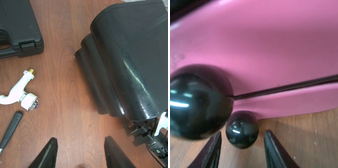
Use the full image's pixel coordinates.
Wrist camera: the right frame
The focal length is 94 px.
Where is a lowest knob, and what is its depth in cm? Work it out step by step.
Pixel: (242, 129)
Opposite edges: (225, 129), (258, 129)
Apparent span = 258 − 225 = 33 px
Physical span ≈ 2.9 cm
Depth = focal length × physical span ÷ apparent span = 94 × 2.9 ÷ 33 = 8.3 cm
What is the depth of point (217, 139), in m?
0.08
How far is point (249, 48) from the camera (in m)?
0.04
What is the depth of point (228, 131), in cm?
8.0
